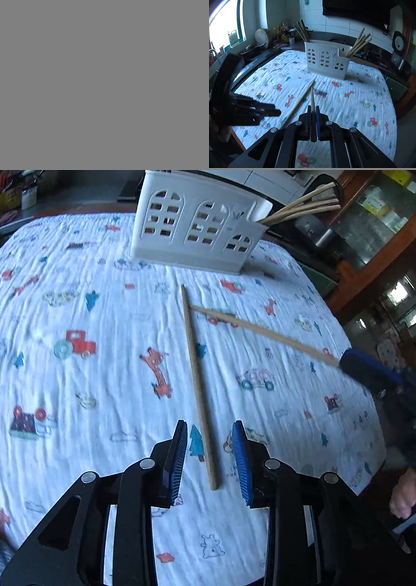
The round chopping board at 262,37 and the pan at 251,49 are 7.9 inches apart.
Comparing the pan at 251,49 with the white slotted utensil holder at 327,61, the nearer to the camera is the white slotted utensil holder.
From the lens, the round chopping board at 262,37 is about 26.4 inches away.
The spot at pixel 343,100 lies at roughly 10.0 inches from the camera.
